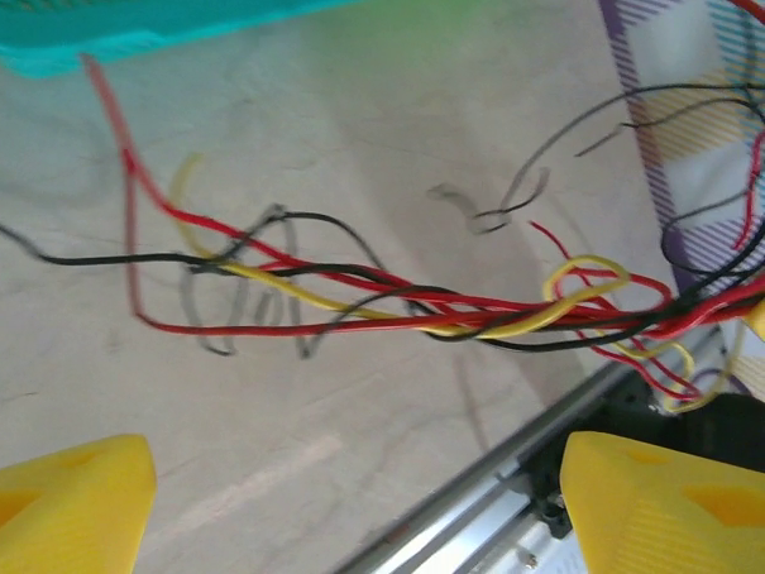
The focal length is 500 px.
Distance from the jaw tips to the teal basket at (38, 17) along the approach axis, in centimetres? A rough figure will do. 10 centimetres
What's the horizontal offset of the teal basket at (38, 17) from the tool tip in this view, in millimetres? 95 millimetres left
